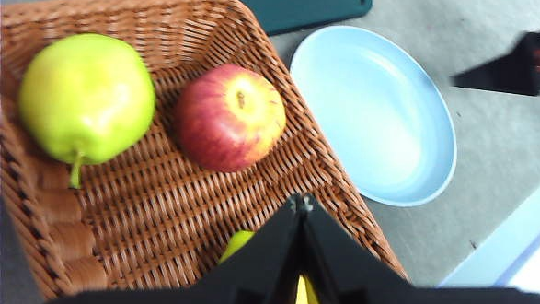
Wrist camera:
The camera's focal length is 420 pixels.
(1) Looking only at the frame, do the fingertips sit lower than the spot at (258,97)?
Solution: yes
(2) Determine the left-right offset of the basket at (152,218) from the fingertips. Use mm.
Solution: left by 100
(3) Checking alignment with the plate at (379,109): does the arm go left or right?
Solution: right
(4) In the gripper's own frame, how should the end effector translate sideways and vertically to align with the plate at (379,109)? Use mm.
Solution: right by 85 and down by 73
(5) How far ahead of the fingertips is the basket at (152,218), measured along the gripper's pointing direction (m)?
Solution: 0.127
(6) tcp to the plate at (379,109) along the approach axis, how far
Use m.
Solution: 0.317
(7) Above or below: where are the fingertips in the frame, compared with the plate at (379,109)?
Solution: below
